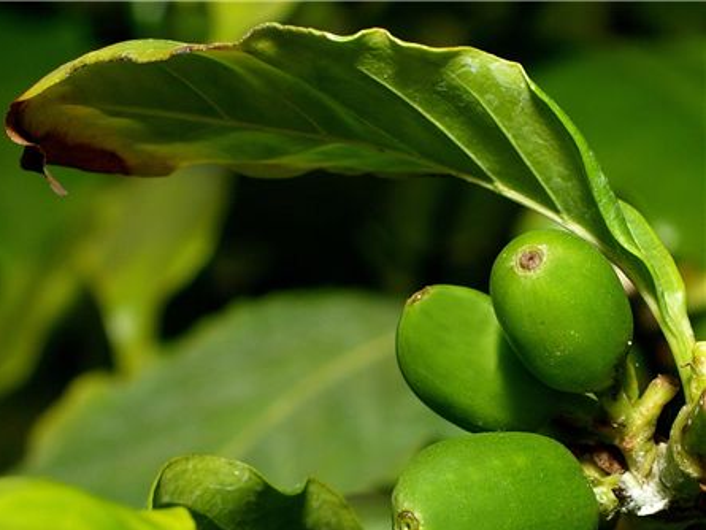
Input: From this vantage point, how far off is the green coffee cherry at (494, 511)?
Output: About 16.8 centimetres.
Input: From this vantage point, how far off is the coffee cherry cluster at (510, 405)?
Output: About 18.2 centimetres.
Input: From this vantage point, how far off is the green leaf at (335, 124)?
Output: About 18.9 centimetres.
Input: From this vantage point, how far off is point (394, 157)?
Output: About 19.2 centimetres.
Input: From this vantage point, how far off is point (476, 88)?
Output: About 18.0 centimetres.
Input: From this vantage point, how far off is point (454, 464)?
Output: About 17.0 centimetres.
